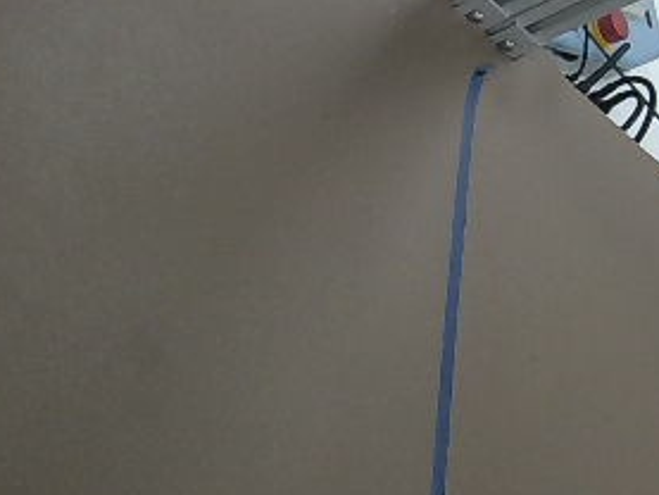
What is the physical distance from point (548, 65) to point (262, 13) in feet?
0.86

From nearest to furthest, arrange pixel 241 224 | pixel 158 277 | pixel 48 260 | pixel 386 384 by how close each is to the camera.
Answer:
pixel 48 260 → pixel 158 277 → pixel 241 224 → pixel 386 384

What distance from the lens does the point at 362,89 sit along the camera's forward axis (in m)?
0.57

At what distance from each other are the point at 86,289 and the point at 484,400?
244 mm

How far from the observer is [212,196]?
47.9 centimetres

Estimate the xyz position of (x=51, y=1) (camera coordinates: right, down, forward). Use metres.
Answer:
(-0.112, -0.099, 0.442)

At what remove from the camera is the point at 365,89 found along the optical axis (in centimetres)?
57.6

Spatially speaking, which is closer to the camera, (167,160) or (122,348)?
(122,348)

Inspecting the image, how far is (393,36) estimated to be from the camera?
1.987 feet

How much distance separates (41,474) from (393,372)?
0.20 m

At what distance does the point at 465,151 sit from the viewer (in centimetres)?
62.7

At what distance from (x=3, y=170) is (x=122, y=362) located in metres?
0.09

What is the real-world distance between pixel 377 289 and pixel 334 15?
0.478 feet

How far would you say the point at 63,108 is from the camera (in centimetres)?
43.3

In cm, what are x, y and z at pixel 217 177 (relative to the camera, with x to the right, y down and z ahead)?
(-4.9, -3.1, 48.4)

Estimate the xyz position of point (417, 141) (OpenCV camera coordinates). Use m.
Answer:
(0.048, -0.058, 0.597)

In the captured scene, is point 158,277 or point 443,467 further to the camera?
point 443,467

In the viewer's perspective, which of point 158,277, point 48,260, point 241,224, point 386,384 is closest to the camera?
point 48,260

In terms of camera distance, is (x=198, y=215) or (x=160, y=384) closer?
(x=160, y=384)

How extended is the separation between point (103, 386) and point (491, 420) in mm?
239

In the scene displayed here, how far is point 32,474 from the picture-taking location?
38.6 cm

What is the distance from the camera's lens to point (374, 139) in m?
0.57

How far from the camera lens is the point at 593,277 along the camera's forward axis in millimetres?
696
